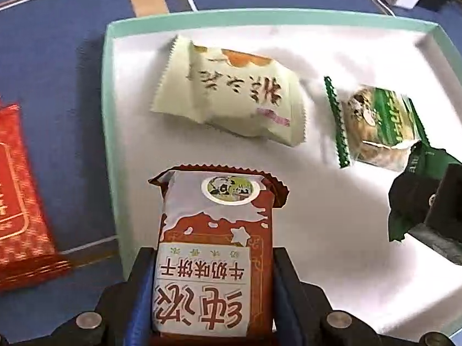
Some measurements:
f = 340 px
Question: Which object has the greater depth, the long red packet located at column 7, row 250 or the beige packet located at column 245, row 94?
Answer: The beige packet

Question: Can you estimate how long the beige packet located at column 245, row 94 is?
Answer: ~88 millimeters

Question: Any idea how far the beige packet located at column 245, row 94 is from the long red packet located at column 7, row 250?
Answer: ~157 millimeters

